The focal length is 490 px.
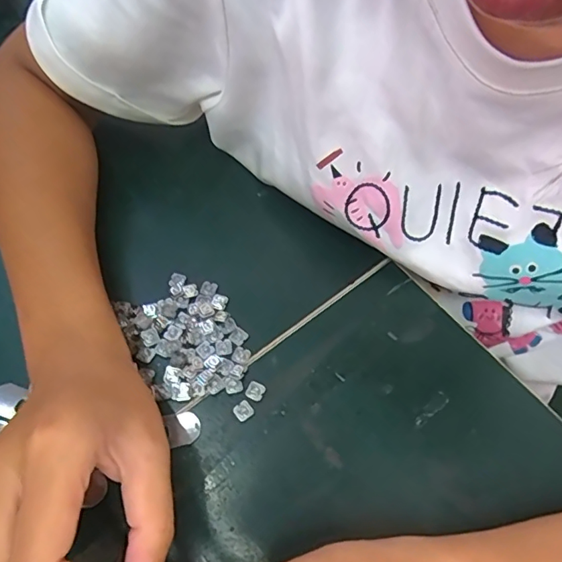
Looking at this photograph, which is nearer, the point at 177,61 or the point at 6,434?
the point at 6,434

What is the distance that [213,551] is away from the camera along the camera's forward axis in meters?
0.26

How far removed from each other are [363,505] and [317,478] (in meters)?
0.03

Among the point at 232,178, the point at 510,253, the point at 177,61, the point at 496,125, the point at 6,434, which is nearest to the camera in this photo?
the point at 6,434

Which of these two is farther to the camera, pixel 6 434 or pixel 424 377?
pixel 424 377

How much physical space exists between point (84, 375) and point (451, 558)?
0.573 feet

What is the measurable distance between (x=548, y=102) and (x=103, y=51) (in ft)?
0.81

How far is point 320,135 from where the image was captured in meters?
0.28

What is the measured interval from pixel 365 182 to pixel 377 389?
0.406ft

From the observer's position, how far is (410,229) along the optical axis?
0.30 metres

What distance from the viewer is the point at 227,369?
0.30 m

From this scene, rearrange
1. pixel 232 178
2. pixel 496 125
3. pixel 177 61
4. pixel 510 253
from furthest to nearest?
pixel 232 178, pixel 177 61, pixel 510 253, pixel 496 125

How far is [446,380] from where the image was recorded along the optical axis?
0.976ft

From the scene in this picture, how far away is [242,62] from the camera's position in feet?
0.96

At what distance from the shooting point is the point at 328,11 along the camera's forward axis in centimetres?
23.5

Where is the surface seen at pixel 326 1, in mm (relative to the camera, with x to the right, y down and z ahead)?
(22, -132, 232)

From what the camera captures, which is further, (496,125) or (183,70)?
(183,70)

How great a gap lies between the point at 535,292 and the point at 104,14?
29.9 centimetres

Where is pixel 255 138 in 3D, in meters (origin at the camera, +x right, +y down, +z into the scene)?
(-0.018, -0.099, 0.344)

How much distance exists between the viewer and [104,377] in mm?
227

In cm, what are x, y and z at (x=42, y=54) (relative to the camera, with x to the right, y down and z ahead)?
(-14.8, -14.1, 30.7)

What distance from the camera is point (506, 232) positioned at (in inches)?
10.87

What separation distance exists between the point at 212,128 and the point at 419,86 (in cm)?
16.9
